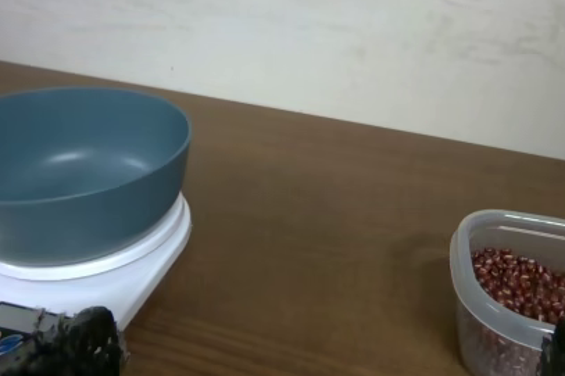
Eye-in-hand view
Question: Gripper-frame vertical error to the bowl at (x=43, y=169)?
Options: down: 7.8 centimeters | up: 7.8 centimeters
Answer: down: 7.8 centimeters

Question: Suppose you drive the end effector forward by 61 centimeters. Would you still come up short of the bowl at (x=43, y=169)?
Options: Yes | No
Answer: No

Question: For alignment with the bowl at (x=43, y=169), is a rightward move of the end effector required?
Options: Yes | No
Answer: No

